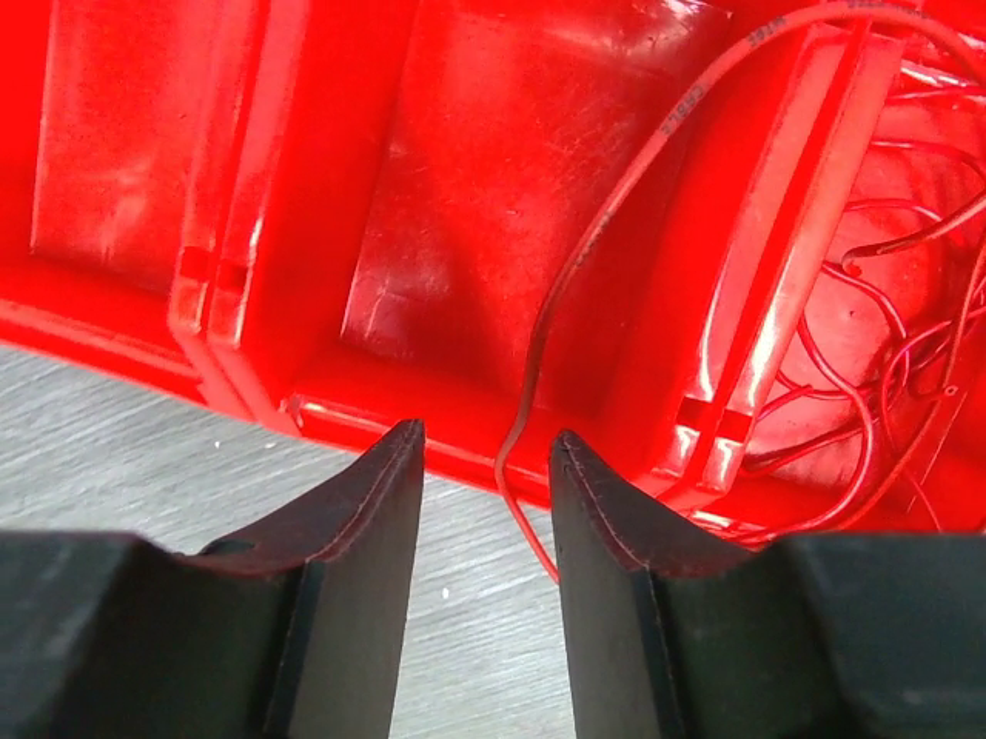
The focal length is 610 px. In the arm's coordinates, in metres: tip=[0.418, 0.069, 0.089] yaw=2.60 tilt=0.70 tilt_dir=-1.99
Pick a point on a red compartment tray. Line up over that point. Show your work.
Red compartment tray: pixel (299, 216)
Going straight down, the gripper lands at: (507, 384)
Gap right in the picture ≈ -0.050 m
Gap up in the picture ≈ 0.055 m
Picture right, in the arm's axes = (cos(yaw), sin(yaw)) = (cos(2.60), sin(2.60)) = (-0.857, 0.516)
Picture up, in the arm's axes = (-sin(yaw), cos(yaw)) = (-0.516, -0.857)
Move = gap right * picture right + gap up * picture up = -0.050 * (-0.857, 0.516) + 0.055 * (-0.516, -0.857) = (0.014, -0.073) m
New position = tip + move = (0.418, 0.069) + (0.014, -0.073) = (0.432, -0.004) m
Distance to move = sqrt(0.014^2 + (-0.073)^2) = 0.074 m
Already lined up (within 0.02 m)? 0.074 >= 0.02, so no
